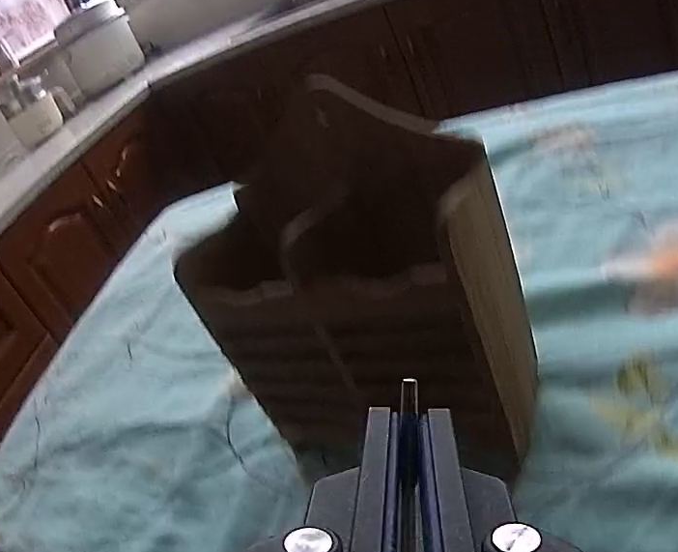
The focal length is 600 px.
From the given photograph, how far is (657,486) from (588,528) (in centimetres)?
3.5

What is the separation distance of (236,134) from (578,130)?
44.52 inches

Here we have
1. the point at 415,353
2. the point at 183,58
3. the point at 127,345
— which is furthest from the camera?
the point at 183,58

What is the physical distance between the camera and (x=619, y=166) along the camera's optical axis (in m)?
0.397

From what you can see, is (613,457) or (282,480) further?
(282,480)

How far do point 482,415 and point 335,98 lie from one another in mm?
151

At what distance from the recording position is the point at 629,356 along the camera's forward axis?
0.273 meters

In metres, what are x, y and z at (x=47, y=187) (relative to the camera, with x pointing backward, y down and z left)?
(-1.153, -0.185, 0.625)

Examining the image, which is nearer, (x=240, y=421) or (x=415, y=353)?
(x=415, y=353)

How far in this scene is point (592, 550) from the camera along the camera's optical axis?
0.208 m

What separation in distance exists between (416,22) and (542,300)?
3.292 feet

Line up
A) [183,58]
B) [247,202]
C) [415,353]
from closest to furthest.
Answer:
[415,353]
[247,202]
[183,58]

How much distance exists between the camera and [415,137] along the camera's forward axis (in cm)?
24.5

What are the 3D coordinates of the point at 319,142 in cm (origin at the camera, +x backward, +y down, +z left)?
(-26.5, -6.0, 0.9)

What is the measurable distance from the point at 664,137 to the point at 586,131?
0.226ft

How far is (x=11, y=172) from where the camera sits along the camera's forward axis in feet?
4.396

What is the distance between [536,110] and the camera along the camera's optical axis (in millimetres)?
509

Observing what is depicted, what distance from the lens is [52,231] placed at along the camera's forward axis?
3.806 feet

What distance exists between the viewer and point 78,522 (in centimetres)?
34.5

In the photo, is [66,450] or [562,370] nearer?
[562,370]

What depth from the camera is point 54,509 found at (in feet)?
1.197

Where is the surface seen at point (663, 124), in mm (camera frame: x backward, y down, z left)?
(-415, -123, -258)

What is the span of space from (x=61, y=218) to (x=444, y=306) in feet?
3.836
